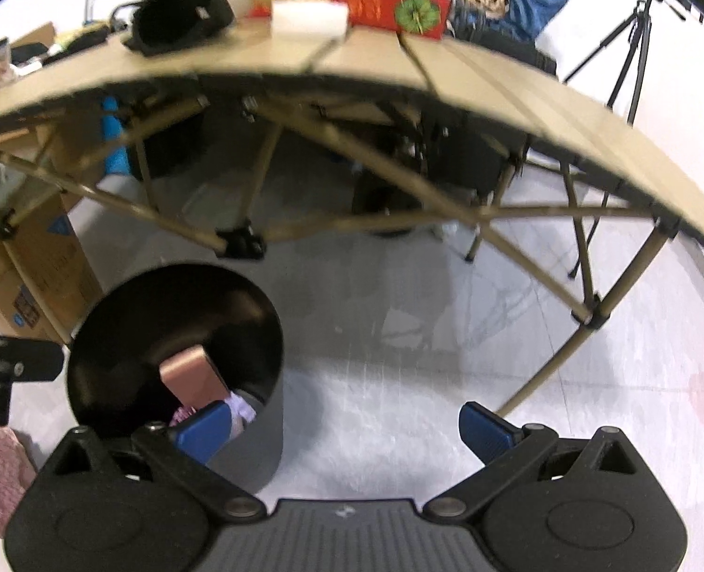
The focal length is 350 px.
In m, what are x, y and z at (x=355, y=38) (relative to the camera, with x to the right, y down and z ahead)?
(0.004, -0.227, 0.259)

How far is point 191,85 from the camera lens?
135 millimetres

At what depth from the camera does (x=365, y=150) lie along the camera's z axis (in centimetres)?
23.5

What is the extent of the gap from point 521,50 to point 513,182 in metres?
0.66

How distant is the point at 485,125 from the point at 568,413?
0.68 meters

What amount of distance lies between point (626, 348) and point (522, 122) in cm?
94.8

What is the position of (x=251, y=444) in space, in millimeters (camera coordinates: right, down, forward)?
(-86, 132, 265)

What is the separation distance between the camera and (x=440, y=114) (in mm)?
140

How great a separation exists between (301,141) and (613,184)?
46.00 inches

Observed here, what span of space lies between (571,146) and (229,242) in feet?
0.94

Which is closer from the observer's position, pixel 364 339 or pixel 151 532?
pixel 151 532

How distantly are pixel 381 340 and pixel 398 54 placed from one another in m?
0.52

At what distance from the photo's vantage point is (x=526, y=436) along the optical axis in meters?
0.09

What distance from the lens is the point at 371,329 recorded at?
0.67 metres

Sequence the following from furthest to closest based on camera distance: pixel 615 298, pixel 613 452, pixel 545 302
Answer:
1. pixel 545 302
2. pixel 615 298
3. pixel 613 452

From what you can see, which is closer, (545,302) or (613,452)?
(613,452)

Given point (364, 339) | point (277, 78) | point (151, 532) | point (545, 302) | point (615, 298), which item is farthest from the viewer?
point (545, 302)

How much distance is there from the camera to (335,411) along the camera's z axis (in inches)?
21.37

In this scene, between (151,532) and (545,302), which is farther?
(545,302)

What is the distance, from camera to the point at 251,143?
112.0 cm

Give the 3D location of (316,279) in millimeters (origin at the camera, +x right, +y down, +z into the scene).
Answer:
(-74, -14, 731)

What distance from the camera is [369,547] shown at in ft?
0.14

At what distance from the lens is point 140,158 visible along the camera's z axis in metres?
0.68
